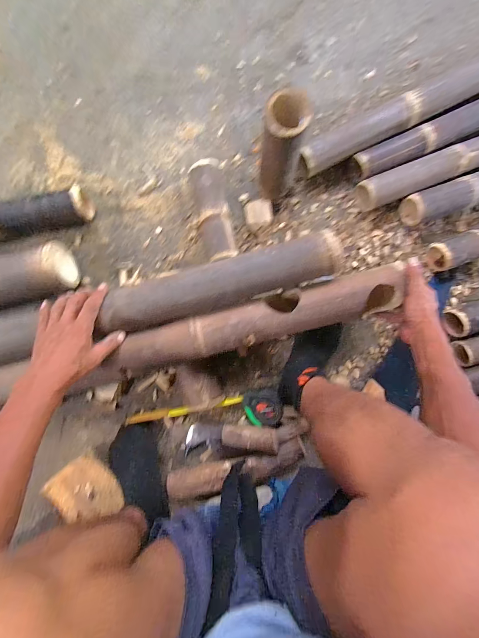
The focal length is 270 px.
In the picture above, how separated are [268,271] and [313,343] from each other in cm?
22.1

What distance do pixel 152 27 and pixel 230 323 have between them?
0.67 m

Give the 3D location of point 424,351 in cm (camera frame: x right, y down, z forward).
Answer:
(29.2, 5.2, 43.3)

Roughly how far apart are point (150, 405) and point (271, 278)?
0.37 meters

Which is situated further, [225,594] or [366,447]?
[225,594]

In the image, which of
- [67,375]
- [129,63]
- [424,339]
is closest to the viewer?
[67,375]

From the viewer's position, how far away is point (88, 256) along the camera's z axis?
0.58 m

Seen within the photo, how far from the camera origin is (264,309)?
48.2 centimetres

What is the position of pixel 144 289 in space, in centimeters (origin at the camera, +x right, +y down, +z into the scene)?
(-16.0, -5.0, 46.3)

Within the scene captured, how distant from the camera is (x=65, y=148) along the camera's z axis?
586 mm

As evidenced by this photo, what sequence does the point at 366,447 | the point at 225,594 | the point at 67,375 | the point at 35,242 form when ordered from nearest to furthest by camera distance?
1. the point at 366,447
2. the point at 225,594
3. the point at 67,375
4. the point at 35,242

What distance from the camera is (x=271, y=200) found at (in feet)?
1.91

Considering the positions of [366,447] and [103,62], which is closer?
[366,447]

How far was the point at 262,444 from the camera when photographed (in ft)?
1.77

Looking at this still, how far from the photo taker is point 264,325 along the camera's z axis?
0.49 meters

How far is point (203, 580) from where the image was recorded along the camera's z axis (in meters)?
0.31

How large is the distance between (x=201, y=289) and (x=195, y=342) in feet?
0.30

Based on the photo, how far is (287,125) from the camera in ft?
1.35

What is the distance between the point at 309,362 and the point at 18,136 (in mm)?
797

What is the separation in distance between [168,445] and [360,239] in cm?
62.5

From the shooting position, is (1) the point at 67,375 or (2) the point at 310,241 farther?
(2) the point at 310,241

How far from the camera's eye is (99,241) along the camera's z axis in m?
0.58

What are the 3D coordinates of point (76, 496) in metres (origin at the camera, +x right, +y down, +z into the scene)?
(-0.313, 0.340, 0.524)
